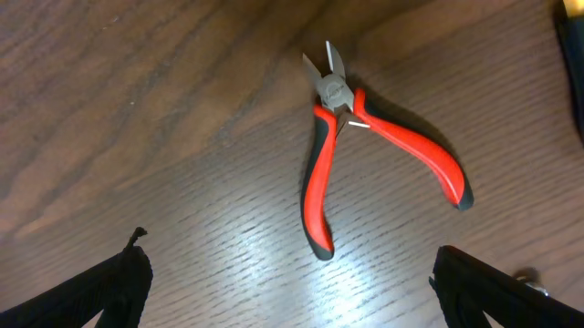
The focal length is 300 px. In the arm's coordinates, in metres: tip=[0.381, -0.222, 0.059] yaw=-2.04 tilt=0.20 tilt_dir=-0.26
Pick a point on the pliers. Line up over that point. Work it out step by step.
Pliers: at (339, 100)
Going straight down, the gripper lands at: (295, 198)
Gap right in the image ≈ 0.020 m
Gap up in the image ≈ 0.053 m
Image right, in the arm's axes = (cos(yaw), sin(yaw)) = (cos(-2.04), sin(-2.04)) = (-0.452, -0.892)
Image up, in the arm's axes = (-sin(yaw), cos(yaw)) = (0.892, -0.452)
Move = gap right × image right + gap up × image up = 0.020 × (-0.452, -0.892) + 0.053 × (0.892, -0.452) = (0.038, -0.042) m
Goal = tip + move = (0.381, -0.222) + (0.038, -0.042) = (0.419, -0.264) m
Distance to move = √(0.038² + (-0.042)²) = 0.057 m
Lined up before moving (within 0.02 m)? 0.057 ≥ 0.02, so no
